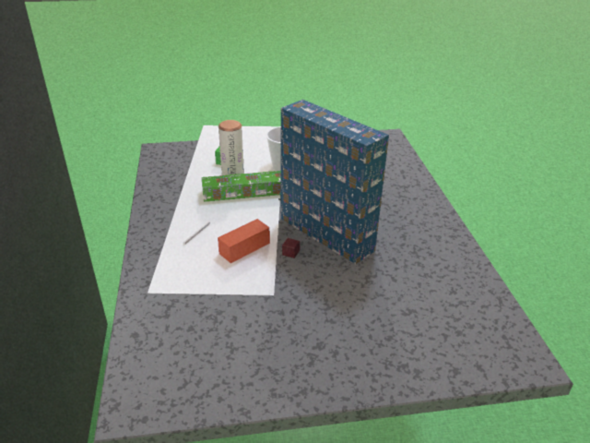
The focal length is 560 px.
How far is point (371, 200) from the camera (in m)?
1.002
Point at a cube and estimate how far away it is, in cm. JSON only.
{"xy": [290, 247], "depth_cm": 106.3}
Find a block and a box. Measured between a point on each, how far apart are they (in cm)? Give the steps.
Block: pixel (243, 240), depth ≈ 105.7 cm
Box: pixel (332, 178), depth ≈ 101.2 cm
Gap across the image ≈ 20.0 cm
Depth gap = 105.7 - 101.2 = 4.5 cm
Distance = √(gap across the image² + depth gap²) = √(20.0² + 4.5²) = 20.5 cm
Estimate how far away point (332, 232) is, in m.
1.075
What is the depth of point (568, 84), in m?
3.556
